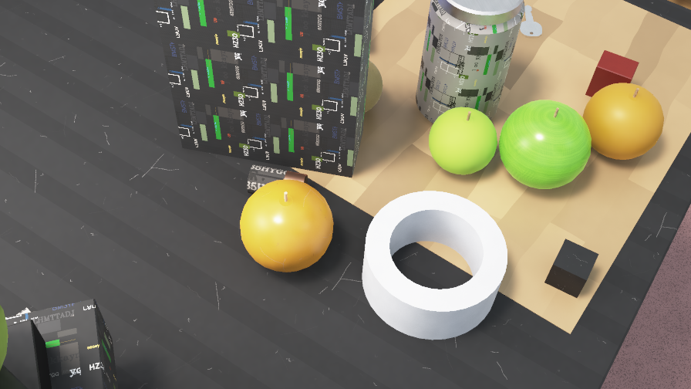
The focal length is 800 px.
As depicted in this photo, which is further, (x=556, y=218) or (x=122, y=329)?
(x=556, y=218)

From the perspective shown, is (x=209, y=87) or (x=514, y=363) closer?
(x=514, y=363)

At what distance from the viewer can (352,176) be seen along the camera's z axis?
74.7 centimetres

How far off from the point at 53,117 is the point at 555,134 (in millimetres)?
471

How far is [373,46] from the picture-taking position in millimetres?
851

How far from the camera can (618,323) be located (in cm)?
66.7

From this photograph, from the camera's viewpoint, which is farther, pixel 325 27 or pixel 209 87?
pixel 209 87

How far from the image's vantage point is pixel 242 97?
685 mm

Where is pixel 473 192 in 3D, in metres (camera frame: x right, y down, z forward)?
(0.119, -0.002, 0.741)

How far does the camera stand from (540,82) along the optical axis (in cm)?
82.9

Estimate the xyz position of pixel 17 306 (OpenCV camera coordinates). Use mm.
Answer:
(-268, 91, 655)

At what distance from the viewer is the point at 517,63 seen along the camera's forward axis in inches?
33.25

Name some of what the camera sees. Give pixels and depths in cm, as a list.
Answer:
- block [611,72]: 78.5 cm
- cube [571,268]: 66.2 cm
- key [530,25]: 87.6 cm

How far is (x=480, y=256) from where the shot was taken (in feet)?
2.162

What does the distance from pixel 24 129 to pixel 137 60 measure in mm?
134

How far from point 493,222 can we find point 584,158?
4.36 inches

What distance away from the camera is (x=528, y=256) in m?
0.702

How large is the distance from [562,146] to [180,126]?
34.1 centimetres
